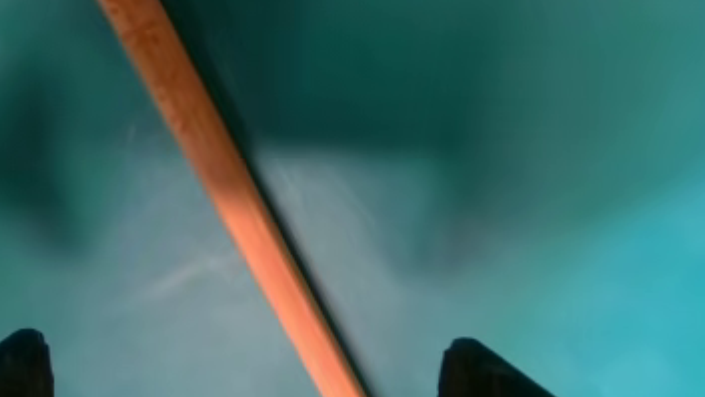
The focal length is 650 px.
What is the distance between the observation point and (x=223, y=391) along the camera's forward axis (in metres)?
0.124

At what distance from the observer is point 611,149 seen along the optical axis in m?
0.107

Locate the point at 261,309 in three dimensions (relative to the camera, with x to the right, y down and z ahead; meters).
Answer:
(-0.016, 0.019, 0.116)

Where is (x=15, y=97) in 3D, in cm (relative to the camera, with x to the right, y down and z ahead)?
(-5.2, -1.5, 9.3)

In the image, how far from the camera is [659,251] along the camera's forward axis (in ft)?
0.386

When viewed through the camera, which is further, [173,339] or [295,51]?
[173,339]

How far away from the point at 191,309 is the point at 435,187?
47mm

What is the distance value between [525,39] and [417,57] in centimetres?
1.6

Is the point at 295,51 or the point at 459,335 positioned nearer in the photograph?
the point at 295,51

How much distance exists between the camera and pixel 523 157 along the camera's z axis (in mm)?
106

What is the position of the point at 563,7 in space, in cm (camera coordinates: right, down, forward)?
(2.9, -2.7, 9.5)

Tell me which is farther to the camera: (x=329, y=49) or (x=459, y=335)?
(x=459, y=335)

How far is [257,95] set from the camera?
0.318 feet

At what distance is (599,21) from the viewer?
0.097m

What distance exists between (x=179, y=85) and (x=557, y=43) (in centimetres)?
5.6

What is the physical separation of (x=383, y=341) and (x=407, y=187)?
3.1 cm

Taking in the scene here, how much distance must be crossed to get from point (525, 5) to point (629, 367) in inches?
2.82

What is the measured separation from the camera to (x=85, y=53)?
91 millimetres

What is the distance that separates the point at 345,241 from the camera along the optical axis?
111 millimetres

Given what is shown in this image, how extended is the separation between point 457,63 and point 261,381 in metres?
0.068

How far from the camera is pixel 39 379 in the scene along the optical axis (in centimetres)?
8.9
